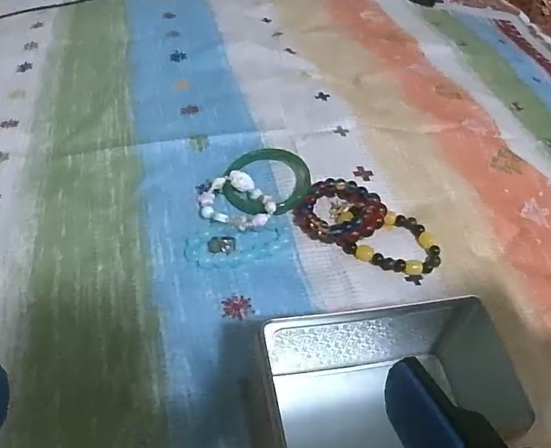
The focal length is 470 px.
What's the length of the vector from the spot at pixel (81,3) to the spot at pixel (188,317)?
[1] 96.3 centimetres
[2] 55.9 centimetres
[2] 55.9 centimetres
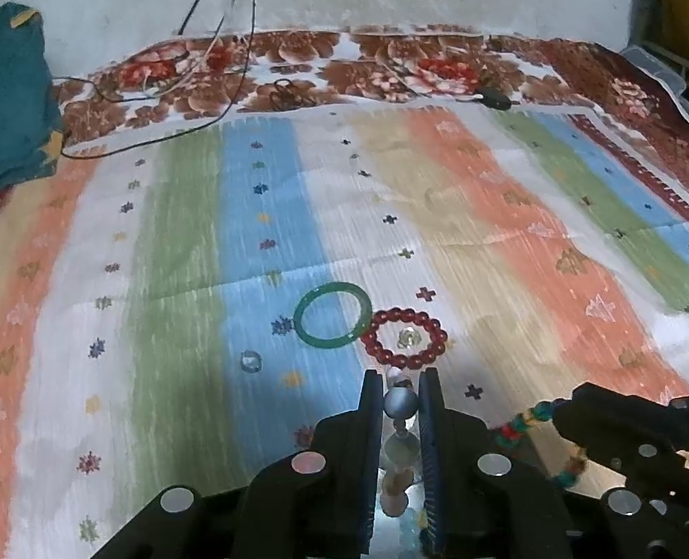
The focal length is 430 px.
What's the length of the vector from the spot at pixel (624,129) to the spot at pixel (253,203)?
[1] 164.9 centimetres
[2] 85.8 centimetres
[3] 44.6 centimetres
[2] 85.8 centimetres
